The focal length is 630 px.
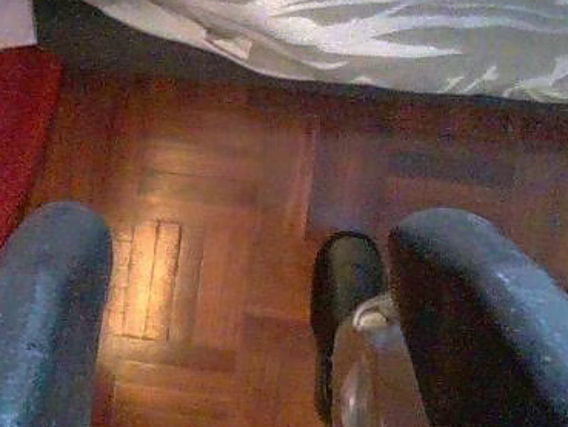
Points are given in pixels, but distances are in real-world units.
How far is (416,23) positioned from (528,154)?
0.400 m

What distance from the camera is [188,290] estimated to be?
684mm

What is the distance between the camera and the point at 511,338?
71mm

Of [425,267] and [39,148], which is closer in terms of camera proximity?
[425,267]

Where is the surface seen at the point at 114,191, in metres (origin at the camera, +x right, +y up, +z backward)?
(-0.193, 0.024, -0.680)

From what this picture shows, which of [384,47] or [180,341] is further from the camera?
[180,341]

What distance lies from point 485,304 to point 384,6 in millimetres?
251

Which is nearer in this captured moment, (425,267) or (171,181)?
(425,267)

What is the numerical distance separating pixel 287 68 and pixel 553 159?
0.389 m

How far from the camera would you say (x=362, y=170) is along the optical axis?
2.193 feet

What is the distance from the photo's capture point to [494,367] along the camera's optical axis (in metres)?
0.073

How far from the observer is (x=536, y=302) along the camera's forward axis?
0.074m

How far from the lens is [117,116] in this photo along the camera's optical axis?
0.675 metres

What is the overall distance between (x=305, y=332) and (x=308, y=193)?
5.92 inches

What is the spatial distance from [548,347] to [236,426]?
667 mm

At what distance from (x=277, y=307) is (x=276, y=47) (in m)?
0.378

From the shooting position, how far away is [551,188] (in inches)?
26.47

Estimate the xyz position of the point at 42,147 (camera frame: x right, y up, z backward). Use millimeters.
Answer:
(-278, 76, -679)

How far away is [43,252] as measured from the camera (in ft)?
0.253

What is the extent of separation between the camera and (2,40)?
29.8 centimetres

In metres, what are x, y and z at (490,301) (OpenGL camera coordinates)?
(0.024, -0.010, -0.076)

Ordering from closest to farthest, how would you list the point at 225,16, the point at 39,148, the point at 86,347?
the point at 86,347 → the point at 225,16 → the point at 39,148

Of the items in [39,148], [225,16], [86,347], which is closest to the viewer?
[86,347]
